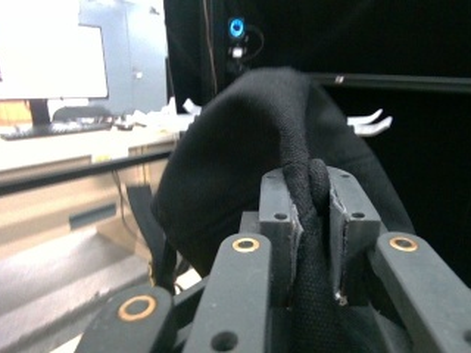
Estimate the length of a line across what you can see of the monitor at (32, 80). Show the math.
Real size ≈ 37.8 cm
Edge pixels: (32, 112), (34, 27)
Size in the image = √((34 − 32)² + (112 − 27)²) = 85 px
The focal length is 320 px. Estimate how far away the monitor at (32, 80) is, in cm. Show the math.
Depth = focal length × real size ÷ size in the image = 320 × 37.8 ÷ 85 = 142.3 cm
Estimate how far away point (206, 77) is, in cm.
139.0
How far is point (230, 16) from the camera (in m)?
1.401
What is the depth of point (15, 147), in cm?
121.8
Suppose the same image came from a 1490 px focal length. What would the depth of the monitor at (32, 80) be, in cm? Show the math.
Depth = focal length × real size ÷ size in the image = 1490 × 37.8 ÷ 85 = 662.6 cm
